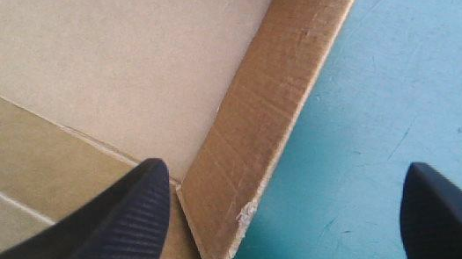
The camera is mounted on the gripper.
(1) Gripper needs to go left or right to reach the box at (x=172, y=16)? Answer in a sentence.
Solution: That's left.
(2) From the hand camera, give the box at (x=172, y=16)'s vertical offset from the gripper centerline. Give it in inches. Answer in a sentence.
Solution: Offset is 0.1 inches up.
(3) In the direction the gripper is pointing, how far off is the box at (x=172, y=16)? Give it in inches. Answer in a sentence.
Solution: That'd be 8.2 inches.
